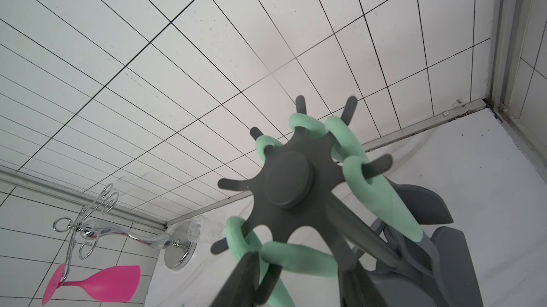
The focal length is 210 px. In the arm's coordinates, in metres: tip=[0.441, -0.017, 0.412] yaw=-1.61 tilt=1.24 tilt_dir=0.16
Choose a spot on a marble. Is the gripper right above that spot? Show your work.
Marble: pixel (542, 267)
Going straight down, the gripper lands at: (298, 263)
Gap right in the image: about 0.186 m
Gap up in the image: about 0.053 m
Image right, in the arm's axes = (cos(yaw), sin(yaw)) = (cos(-1.61), sin(-1.61)) = (-0.039, -0.999)
Image up, in the arm's axes = (-sin(yaw), cos(yaw)) = (0.999, -0.039)
Move = gap right * image right + gap up * image up = 0.186 * (-0.039, -0.999) + 0.053 * (0.999, -0.039) = (0.046, -0.188) m
Goal = tip + move = (0.441, -0.017) + (0.046, -0.188) = (0.487, -0.205) m
Length of the move = sqrt(0.046^2 + (-0.188)^2) = 0.194 m
Lined up (within 0.02 m)? 0.194 >= 0.02, so no
